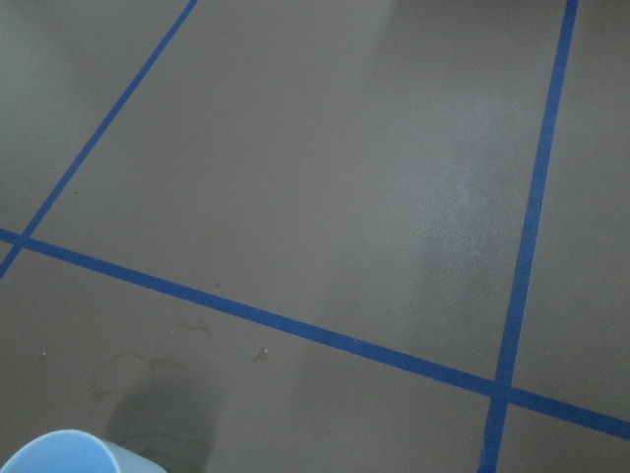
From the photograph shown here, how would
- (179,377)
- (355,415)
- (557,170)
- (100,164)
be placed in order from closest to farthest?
(355,415), (179,377), (557,170), (100,164)

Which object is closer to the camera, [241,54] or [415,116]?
[415,116]

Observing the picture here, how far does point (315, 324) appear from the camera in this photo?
12.46 inches

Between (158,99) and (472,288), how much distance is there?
0.343 metres

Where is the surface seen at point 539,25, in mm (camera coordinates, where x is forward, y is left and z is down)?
(420, -208, -195)

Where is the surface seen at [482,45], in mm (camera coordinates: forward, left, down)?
(418, -154, -174)

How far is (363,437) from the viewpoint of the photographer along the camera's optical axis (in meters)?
0.278

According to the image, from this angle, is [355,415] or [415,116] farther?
[415,116]

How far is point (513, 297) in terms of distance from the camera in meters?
0.304

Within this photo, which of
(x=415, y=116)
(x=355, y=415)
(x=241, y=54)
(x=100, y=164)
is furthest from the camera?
(x=241, y=54)

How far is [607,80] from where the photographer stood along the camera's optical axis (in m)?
0.378

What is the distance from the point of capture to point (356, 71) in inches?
16.81

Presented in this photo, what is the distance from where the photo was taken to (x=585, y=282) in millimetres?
302

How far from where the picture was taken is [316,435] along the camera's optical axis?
283 mm

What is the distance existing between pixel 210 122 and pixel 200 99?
1.37 inches

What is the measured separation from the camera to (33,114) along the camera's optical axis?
47.0 centimetres

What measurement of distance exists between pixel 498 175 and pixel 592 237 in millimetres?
78

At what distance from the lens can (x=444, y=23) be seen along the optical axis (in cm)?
44.0

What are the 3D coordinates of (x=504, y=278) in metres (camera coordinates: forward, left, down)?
(0.311, -0.130, 0.030)

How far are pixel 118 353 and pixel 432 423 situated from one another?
8.75 inches

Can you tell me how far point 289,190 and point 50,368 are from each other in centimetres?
22.3

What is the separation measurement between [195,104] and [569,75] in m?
0.337

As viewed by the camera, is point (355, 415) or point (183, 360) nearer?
point (355, 415)
